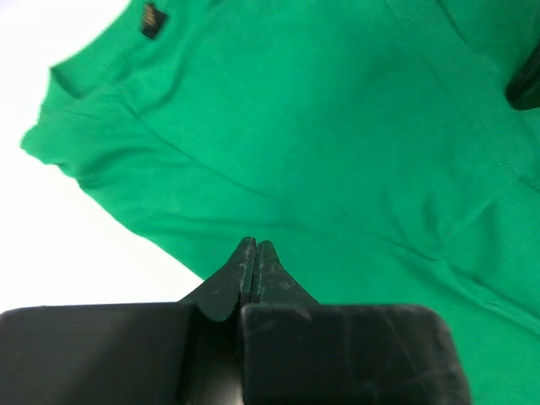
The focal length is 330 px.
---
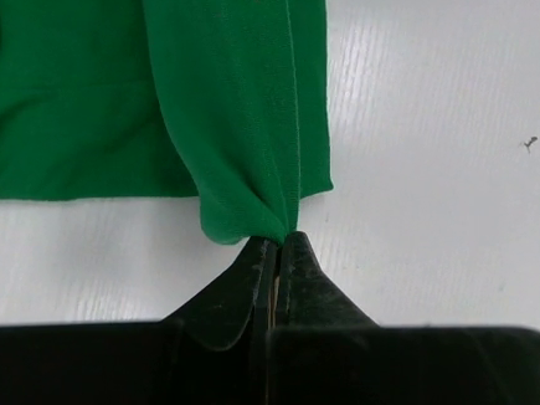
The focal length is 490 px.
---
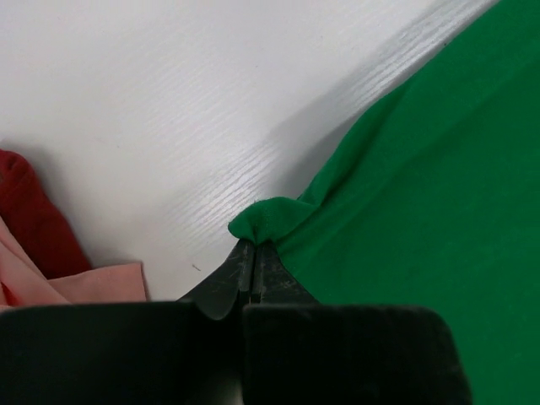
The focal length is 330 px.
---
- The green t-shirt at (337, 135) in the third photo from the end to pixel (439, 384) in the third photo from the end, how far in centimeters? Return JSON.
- {"result_cm": 17.3}
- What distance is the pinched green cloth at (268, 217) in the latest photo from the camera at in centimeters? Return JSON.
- {"result_cm": 15.0}
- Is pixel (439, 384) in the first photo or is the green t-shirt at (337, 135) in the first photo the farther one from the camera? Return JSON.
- {"result": "green t-shirt at (337, 135) in the first photo"}
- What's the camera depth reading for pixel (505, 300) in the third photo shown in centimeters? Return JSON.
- {"result_cm": 20.2}
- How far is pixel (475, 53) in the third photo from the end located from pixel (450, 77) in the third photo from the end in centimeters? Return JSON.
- {"result_cm": 1.8}
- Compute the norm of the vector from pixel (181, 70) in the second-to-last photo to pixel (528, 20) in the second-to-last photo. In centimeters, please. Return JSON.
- {"result_cm": 27.3}
